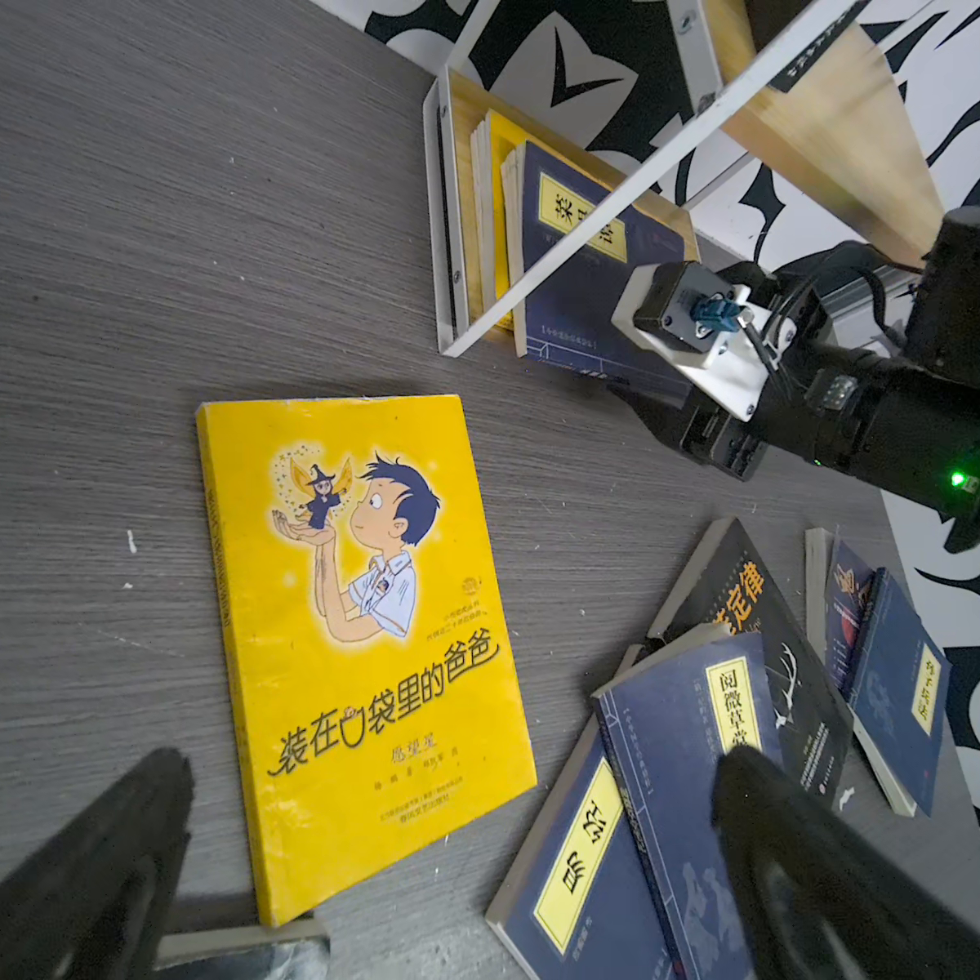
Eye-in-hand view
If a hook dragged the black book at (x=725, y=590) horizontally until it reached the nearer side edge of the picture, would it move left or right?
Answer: right
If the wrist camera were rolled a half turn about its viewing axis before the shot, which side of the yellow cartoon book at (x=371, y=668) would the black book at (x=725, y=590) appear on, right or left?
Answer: left
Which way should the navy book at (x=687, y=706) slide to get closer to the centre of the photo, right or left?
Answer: left
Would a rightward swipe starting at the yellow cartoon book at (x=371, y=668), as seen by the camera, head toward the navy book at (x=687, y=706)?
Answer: yes
